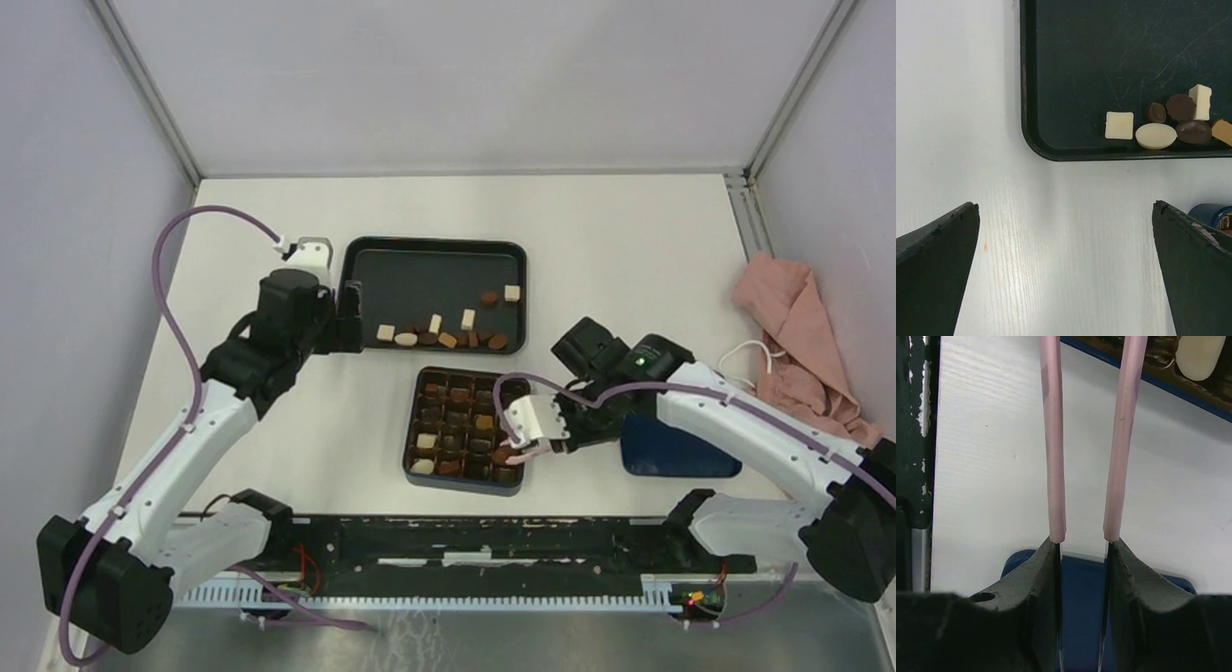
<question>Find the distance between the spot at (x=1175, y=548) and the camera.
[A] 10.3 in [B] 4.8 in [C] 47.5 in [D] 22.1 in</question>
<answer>A</answer>
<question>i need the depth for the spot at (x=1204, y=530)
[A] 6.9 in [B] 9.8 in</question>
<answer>B</answer>
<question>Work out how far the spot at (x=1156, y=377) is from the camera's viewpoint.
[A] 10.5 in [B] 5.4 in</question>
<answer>B</answer>
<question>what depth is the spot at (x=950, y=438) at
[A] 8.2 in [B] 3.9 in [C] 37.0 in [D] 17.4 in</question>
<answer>A</answer>
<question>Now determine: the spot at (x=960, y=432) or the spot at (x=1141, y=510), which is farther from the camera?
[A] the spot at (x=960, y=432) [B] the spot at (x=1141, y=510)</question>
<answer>B</answer>
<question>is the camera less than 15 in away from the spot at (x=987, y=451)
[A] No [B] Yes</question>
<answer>B</answer>
